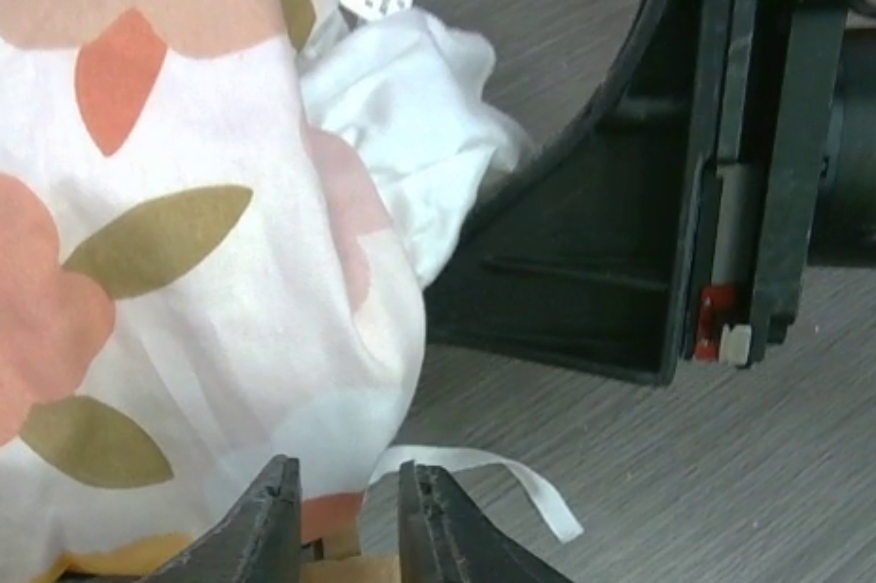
(1) How far must the end effector move forward until its tips are level with the white strap?
Solution: Something like 8.0 cm.
(2) State whether the white strap appears left or right of the gripper.
Solution: right
